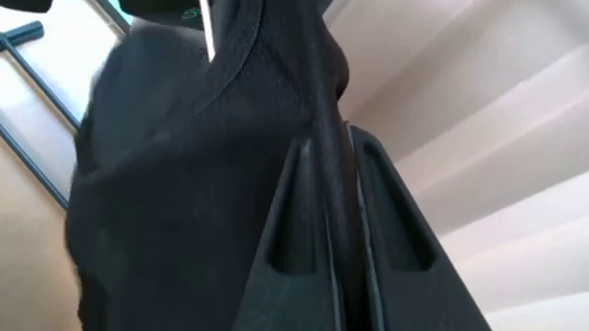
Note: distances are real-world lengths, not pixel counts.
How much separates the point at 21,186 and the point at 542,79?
3.910 feet

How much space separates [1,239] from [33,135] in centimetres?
28.4

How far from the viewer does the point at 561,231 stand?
659 millimetres

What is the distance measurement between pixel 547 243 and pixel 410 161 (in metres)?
0.258

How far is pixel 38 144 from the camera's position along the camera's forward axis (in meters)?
1.157

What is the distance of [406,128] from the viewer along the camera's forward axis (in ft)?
2.458

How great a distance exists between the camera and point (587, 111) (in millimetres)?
555

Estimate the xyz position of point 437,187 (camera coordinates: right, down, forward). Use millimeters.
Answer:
(260, 40, 771)

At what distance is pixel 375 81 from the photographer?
74.9 cm

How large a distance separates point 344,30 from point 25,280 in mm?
953

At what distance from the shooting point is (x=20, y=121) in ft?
3.794

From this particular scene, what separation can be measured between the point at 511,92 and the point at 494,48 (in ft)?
0.226

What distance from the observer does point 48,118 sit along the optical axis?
119.2cm

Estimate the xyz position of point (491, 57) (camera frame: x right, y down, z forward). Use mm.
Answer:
(282, -155, 600)

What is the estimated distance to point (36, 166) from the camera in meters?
1.135

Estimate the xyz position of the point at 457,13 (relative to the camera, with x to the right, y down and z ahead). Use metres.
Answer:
(0.236, -0.220, 0.606)

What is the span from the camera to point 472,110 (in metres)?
0.652

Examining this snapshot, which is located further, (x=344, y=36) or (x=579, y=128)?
(x=344, y=36)

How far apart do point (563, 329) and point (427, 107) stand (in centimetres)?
47.1
